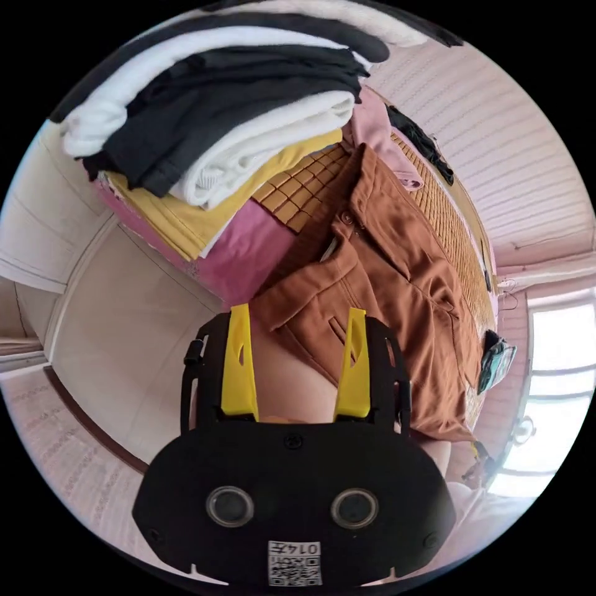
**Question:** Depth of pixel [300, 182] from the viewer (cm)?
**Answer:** 23.7 cm

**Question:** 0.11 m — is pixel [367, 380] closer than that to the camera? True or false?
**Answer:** True

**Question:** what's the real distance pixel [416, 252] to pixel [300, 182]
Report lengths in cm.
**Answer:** 24.8 cm

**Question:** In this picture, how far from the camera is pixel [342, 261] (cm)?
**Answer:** 20.9 cm

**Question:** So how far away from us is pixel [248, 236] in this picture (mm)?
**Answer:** 207 mm

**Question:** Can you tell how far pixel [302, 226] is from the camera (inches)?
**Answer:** 9.1 in

